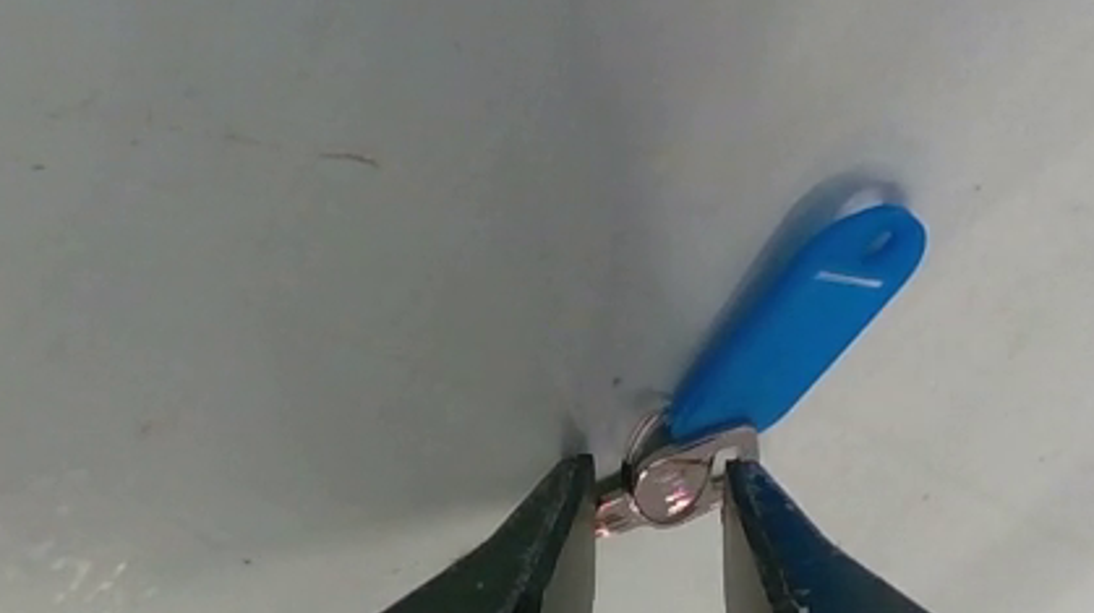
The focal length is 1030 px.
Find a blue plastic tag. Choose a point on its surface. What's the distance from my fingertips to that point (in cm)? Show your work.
Where the fingertips would meet: pixel (655, 471), depth: about 14.9 cm
Blue plastic tag: pixel (813, 309), depth: about 13.9 cm
Ahead = object depth - fingertip depth = 13.9 - 14.9 = -1.0 cm
Right of the fingertips: about 2.1 cm
Down from the fingertips: about -2.3 cm
Distance = sqrt(ahead^2 + right^2 + down^2) = sqrt((-1.0)^2 + 2.1^2 + (-2.3)^2) = 3.3 cm
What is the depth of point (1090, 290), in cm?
17.7
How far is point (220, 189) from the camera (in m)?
0.096
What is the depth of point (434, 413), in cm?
12.9
